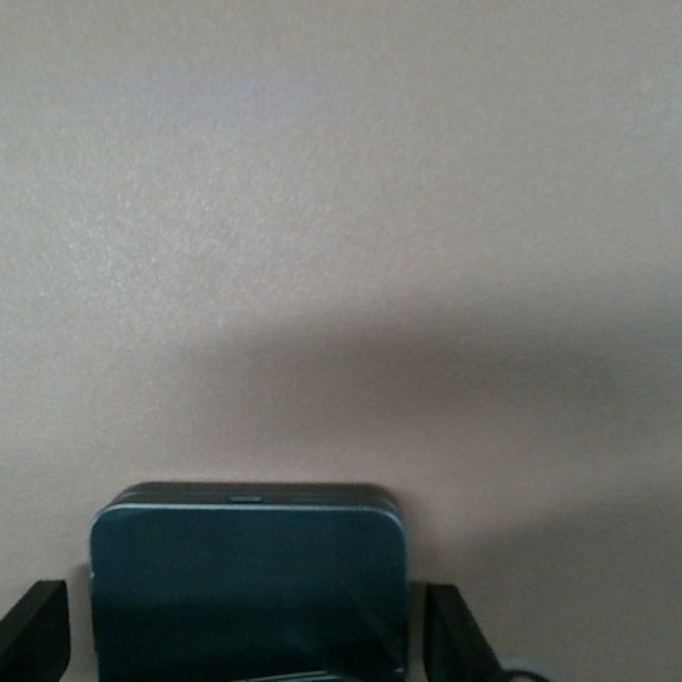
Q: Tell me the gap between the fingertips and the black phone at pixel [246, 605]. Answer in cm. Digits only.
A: 2.9
